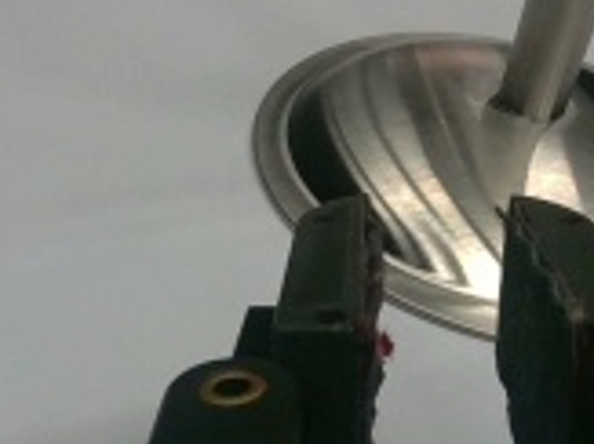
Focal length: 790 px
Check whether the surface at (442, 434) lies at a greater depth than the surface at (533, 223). yes
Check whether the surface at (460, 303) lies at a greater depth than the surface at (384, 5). no
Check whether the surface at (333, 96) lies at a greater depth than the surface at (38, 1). no
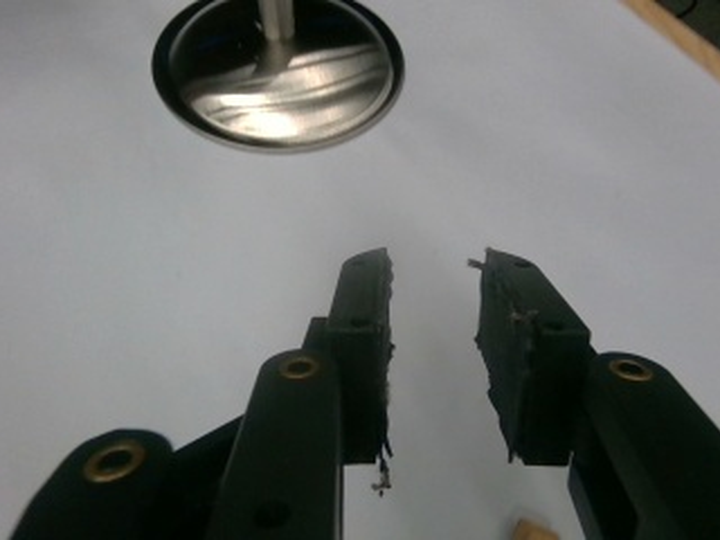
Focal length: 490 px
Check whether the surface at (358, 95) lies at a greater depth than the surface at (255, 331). yes
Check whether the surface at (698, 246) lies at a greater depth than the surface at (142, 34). no
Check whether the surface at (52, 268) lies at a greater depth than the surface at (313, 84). no
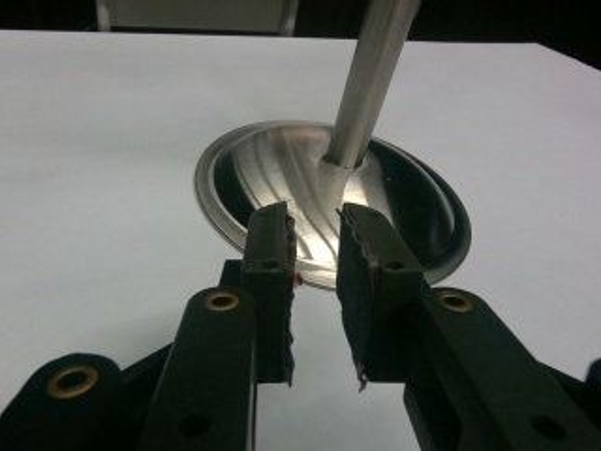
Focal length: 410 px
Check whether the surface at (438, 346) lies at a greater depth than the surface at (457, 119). no
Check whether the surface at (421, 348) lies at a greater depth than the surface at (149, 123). no
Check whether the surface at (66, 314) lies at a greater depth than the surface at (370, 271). yes
